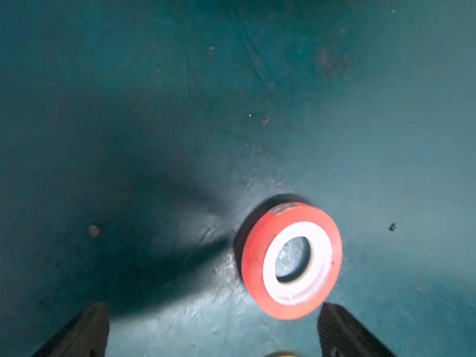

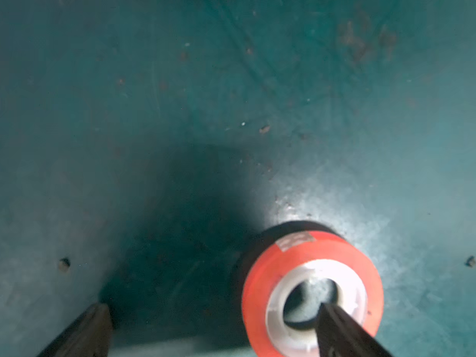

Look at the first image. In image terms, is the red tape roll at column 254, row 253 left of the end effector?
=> No.
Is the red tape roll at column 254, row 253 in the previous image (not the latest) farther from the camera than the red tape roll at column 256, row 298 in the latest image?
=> Yes.
